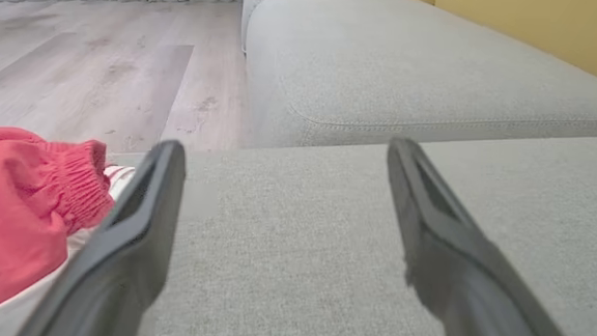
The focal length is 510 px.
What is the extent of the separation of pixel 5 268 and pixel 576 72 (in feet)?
2.896

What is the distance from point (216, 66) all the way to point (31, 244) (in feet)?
6.267

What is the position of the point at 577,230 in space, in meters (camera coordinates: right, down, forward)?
(0.184, 0.041, 0.342)

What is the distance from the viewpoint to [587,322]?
10.69 inches

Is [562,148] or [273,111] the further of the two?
[273,111]

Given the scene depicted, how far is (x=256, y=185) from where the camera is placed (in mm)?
399

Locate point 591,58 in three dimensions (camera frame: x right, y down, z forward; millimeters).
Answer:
(538, -201, 921)

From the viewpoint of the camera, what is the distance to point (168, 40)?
2442 mm

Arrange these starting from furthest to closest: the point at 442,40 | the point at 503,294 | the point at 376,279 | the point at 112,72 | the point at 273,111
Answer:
the point at 112,72
the point at 442,40
the point at 273,111
the point at 376,279
the point at 503,294

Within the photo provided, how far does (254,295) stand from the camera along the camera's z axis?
0.283m

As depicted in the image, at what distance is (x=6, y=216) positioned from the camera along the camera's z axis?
0.726 feet

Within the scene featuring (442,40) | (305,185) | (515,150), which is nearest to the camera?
(305,185)

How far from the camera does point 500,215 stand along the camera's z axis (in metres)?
0.358

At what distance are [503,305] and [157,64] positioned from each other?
213.1 centimetres

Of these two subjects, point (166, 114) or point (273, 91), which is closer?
point (273, 91)

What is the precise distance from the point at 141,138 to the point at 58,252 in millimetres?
1226

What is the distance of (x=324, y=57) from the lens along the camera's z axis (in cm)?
83.9

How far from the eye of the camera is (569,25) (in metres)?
0.977

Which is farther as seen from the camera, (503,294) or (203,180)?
(203,180)

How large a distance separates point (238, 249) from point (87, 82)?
67.74 inches

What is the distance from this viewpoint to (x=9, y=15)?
291.8 cm

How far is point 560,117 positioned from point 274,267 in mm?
543

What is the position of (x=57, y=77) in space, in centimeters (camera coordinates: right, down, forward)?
(-91.3, -34.3, 186.2)
